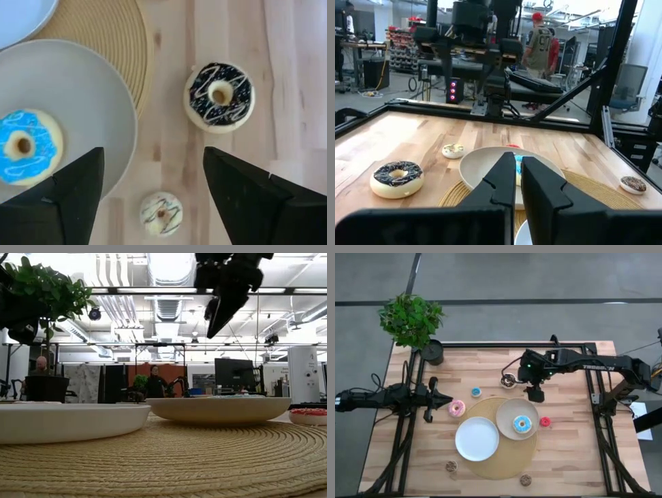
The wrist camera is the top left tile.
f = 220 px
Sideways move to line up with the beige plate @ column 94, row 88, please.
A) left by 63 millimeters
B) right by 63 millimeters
A
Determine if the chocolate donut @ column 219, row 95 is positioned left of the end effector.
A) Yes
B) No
B
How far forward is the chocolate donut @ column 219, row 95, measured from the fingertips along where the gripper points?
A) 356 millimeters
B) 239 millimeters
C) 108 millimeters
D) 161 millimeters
D
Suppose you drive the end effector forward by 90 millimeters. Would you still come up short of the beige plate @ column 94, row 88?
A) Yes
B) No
A
